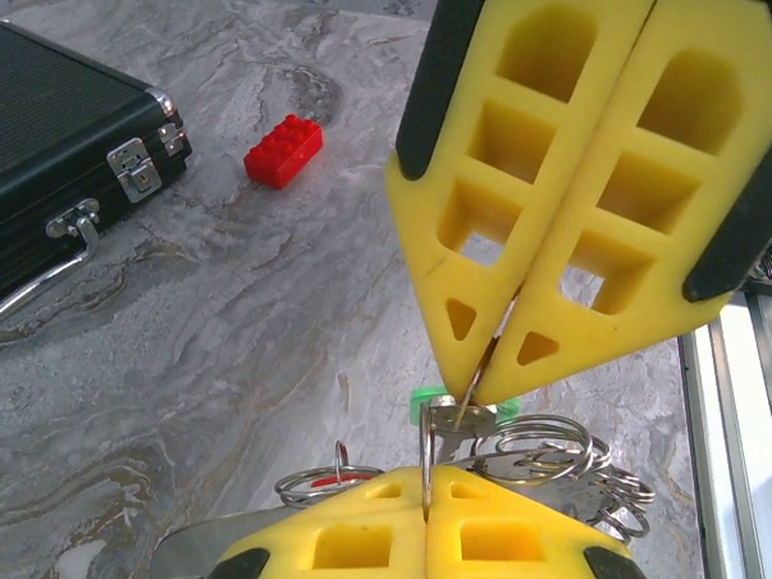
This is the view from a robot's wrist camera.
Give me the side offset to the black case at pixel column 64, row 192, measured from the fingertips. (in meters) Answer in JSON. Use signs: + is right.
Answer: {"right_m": -0.223}
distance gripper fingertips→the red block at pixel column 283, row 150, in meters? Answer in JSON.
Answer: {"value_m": 0.347}
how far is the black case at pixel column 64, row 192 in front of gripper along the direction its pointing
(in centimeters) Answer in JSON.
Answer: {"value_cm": 23.8}
